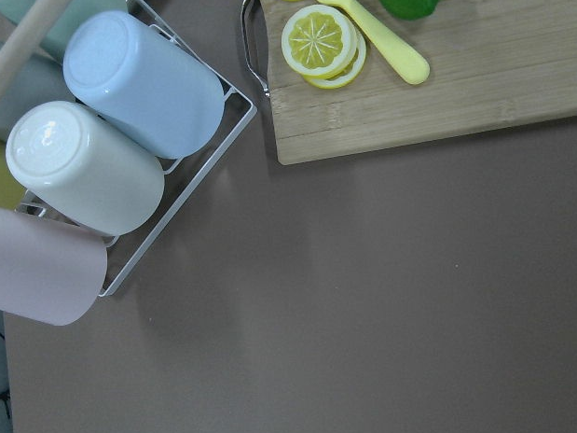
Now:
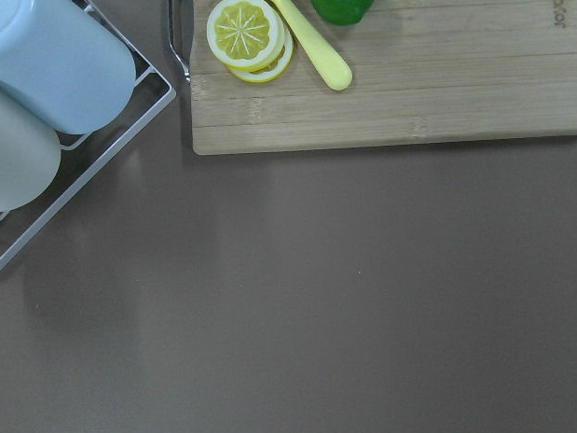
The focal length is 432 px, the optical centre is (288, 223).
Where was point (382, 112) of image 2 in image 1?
[465, 100]
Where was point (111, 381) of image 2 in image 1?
[222, 385]
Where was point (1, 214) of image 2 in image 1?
[113, 238]
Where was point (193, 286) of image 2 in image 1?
[290, 291]
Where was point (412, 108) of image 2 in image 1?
[496, 92]
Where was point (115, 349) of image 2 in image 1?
[222, 355]
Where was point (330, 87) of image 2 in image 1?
[408, 82]
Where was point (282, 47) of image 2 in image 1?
[356, 50]
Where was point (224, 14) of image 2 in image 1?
[296, 27]
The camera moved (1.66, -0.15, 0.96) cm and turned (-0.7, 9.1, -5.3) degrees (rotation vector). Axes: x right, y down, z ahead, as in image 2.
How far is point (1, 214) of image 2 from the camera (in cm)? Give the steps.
In image 1: (113, 238)
Lens distortion: small
Without the rotation = (113, 238) rotated by (0.7, -9.1, 5.3) degrees = (27, 213)
Parallax in x = 27 − 1 = 26 px
Pixels from centre = 27 − 288 = -261 px
Depth = (focal length × move right − pixels from centre × move ahead) ÷ parallax = (432 × 1.66 − (-261) × 0.96) ÷ 26 = (717.12 − (-250.56)) ÷ 26 = 967.68 ÷ 26 = 37.2 cm
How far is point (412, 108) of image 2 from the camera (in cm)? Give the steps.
In image 1: (496, 92)
Lens distortion: small
Without the rotation = (496, 92) rotated by (0.7, -9.1, 5.3) degrees = (428, 110)
Parallax in x = 428 − 412 = 16 px
Pixels from centre = 428 − 288 = 140 px
Depth = (focal length × move right − pixels from centre × move ahead) ÷ parallax = (432 × 1.66 − 140 × 0.96) ÷ 16 = (717.12 − 134.4) ÷ 16 = 582.72 ÷ 16 = 36.4 cm
